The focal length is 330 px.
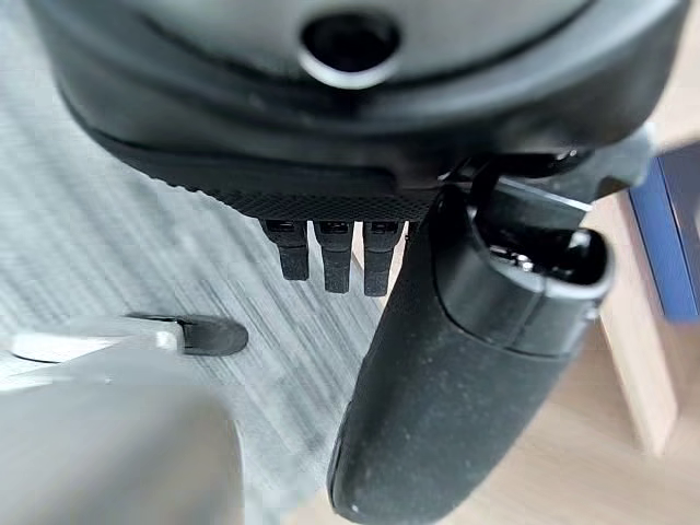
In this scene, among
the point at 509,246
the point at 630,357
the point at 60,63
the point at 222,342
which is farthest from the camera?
the point at 222,342

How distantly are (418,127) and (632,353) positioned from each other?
48.1 cm

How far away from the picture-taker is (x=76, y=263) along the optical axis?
47.8 centimetres

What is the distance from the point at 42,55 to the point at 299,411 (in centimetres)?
67.9

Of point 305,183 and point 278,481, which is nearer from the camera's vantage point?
point 305,183

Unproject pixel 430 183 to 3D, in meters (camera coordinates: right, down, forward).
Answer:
(0.013, -0.018, 0.064)

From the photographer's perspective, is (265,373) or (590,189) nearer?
(590,189)

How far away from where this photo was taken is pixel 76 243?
1.570ft

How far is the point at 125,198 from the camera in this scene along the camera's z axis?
0.506 meters

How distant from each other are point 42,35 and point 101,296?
1.857ft

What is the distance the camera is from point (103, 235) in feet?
1.618

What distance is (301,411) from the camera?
0.630 metres

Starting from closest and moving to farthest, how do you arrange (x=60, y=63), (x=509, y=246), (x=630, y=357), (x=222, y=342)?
(x=60, y=63) → (x=509, y=246) → (x=630, y=357) → (x=222, y=342)

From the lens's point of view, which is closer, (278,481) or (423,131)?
(423,131)

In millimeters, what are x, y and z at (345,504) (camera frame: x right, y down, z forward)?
(-5, 60, 88)

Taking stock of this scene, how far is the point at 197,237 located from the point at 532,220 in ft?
1.900

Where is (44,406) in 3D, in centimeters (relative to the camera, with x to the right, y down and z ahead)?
(-14.8, 6.0, 15.2)

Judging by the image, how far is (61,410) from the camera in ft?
0.504

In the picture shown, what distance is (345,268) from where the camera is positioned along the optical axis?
0.524 ft

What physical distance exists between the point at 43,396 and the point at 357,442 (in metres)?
0.173

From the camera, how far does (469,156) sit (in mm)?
56

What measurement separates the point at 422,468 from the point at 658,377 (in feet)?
1.691

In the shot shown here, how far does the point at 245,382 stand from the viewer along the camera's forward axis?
0.579m
